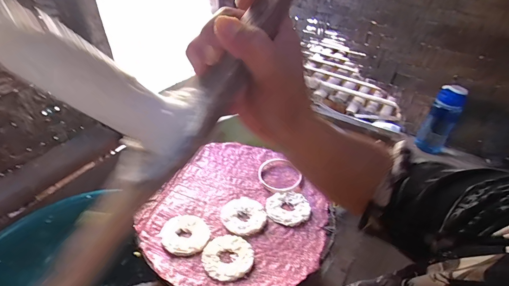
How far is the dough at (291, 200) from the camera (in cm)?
56.6
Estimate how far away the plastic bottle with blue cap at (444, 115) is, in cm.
83.2
